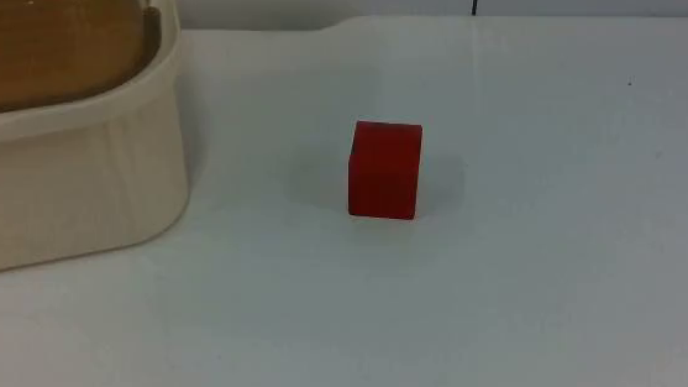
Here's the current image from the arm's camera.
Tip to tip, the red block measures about 6.6 centimetres.
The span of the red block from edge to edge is 4.7 centimetres.
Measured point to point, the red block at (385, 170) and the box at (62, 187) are 20.8 centimetres apart.
